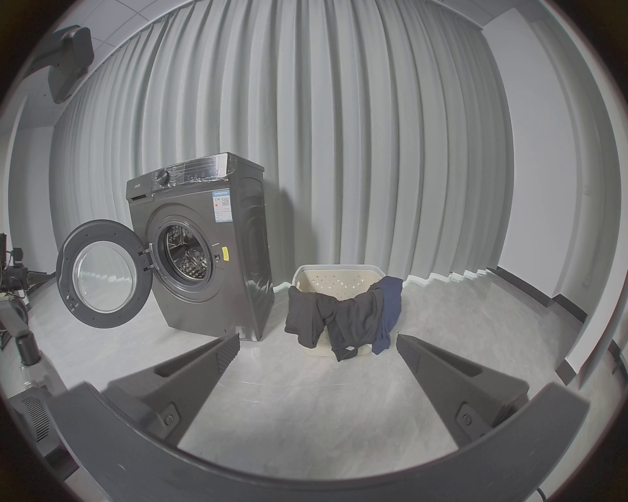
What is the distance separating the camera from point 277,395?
1.695 feet

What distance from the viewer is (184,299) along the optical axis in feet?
2.24

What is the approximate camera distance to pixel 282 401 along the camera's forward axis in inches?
19.39

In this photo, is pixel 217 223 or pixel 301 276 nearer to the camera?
pixel 217 223

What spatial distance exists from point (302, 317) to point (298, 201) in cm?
72.8

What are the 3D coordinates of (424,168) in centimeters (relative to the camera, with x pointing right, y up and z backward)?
(80.1, 60.4, -103.5)

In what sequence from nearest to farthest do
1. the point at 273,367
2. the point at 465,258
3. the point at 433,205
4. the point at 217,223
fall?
the point at 217,223
the point at 273,367
the point at 433,205
the point at 465,258

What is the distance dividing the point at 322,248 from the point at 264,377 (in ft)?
2.79

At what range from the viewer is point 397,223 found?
45.56 inches

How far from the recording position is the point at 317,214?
3.714ft

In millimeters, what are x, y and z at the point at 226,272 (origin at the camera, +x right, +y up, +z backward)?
(-347, -85, -626)

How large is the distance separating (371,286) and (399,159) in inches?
36.46

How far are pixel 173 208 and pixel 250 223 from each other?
1.067 feet

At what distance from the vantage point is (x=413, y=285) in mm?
1231

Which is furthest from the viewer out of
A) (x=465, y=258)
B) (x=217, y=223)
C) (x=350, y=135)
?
(x=465, y=258)

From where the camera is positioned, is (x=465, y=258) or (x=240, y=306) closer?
(x=240, y=306)

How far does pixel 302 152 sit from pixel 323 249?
2.141 ft

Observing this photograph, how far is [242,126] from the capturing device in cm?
90.3

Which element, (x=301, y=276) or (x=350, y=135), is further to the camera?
(x=350, y=135)

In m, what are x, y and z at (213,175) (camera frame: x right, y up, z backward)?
(-0.342, 0.256, -0.496)

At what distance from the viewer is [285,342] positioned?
78.1 cm

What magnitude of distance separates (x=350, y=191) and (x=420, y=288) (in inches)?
35.86

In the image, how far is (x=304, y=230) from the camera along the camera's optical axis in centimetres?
114.1
